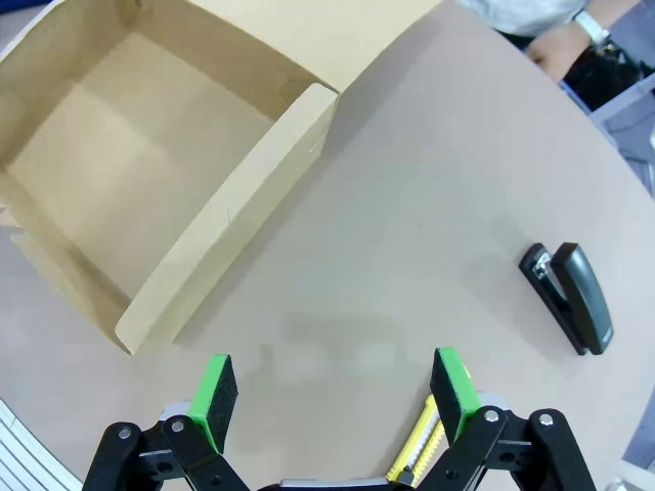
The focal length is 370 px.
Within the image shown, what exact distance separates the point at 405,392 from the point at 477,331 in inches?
3.00

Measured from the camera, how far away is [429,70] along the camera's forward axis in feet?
1.017

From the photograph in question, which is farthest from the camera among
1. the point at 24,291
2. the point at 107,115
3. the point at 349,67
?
the point at 107,115

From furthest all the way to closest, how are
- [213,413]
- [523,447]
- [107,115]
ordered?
1. [107,115]
2. [213,413]
3. [523,447]

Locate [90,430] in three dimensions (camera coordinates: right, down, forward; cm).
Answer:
(-18.3, 13.7, 22.0)

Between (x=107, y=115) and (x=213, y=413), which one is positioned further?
(x=107, y=115)

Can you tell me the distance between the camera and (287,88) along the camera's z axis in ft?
0.748

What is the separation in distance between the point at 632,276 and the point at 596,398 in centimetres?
14.3

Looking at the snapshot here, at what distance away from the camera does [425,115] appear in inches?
11.83

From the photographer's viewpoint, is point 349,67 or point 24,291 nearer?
point 349,67

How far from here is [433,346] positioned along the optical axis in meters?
0.270

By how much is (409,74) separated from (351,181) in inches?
4.92

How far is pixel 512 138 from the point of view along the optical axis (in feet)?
1.024

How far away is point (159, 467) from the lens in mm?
87

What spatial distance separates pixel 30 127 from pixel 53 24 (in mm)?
100

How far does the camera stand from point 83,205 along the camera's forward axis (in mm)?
246

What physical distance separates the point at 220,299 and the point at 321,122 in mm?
139

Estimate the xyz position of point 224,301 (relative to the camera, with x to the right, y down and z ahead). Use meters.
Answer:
(-0.073, 0.035, 0.253)

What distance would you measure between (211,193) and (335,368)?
0.513ft

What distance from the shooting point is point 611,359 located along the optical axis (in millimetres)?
296

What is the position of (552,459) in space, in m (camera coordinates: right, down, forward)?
(0.057, 0.053, 0.072)

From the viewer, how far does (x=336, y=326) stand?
262 millimetres
